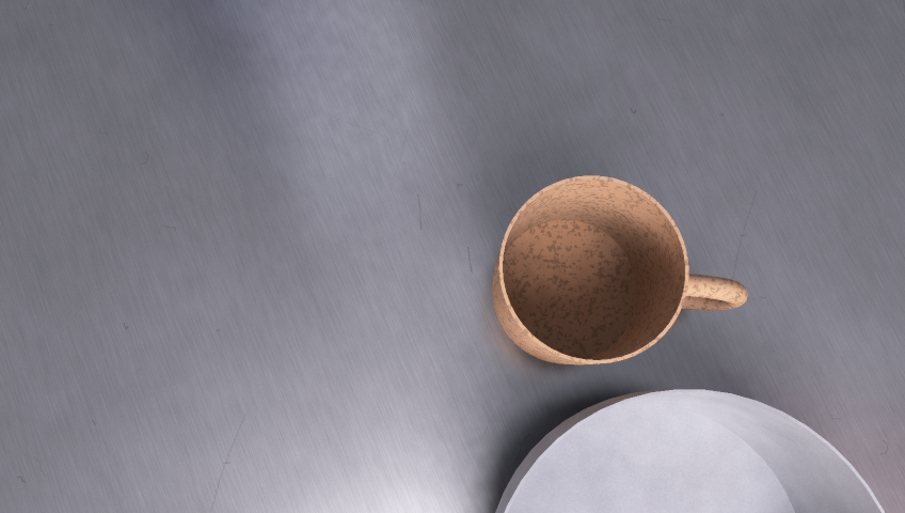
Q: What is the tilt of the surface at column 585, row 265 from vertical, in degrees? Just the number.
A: 90
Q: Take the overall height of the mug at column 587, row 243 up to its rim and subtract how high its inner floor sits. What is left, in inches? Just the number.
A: 3.2
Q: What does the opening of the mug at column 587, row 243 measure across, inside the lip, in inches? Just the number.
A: 3.0
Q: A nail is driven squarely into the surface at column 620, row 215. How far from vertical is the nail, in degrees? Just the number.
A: 89
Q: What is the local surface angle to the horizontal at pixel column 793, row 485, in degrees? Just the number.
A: 77
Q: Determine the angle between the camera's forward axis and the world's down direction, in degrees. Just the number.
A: 9
